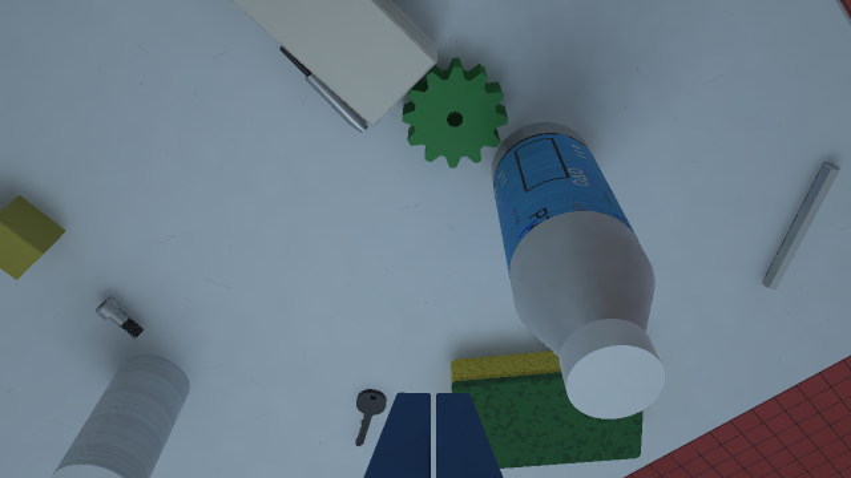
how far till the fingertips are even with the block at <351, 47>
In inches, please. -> 7.4 in ahead.
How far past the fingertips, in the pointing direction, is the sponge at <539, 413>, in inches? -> Approx. 7.5 in.
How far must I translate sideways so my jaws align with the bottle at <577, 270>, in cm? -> Looks like 4.9 cm right.
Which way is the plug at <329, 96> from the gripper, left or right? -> I'd say left.
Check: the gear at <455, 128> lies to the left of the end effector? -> No.
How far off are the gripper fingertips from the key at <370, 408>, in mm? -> 302 mm.
